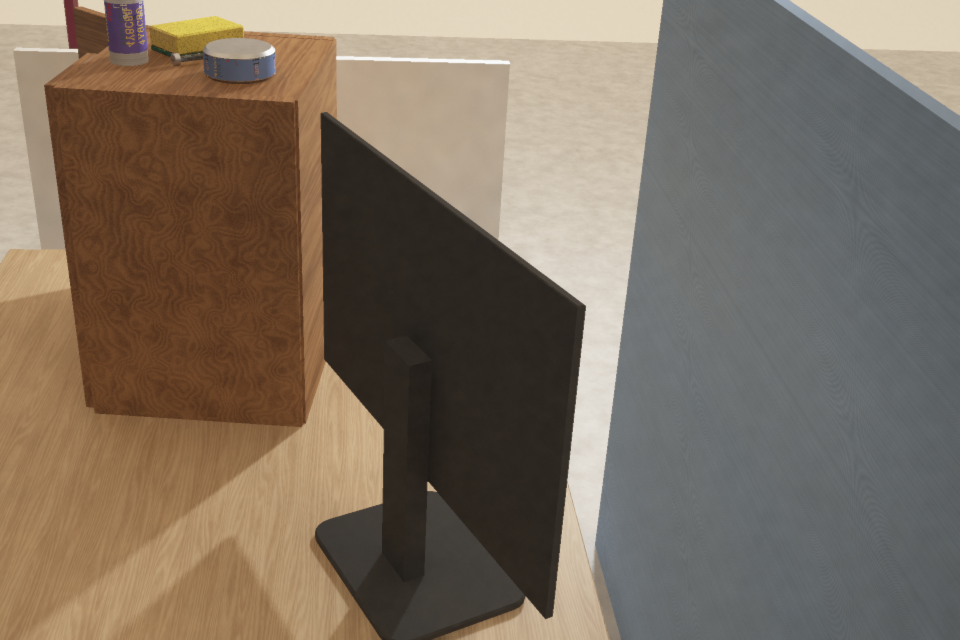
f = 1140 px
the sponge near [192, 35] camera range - 5 feet
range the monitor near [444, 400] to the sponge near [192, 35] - 2 feet
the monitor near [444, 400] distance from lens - 4 feet
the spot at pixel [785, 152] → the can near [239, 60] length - 2 feet
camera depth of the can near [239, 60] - 4 feet
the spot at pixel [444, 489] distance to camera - 4 feet
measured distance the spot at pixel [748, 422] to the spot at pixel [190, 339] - 2 feet
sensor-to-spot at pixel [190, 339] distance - 5 feet
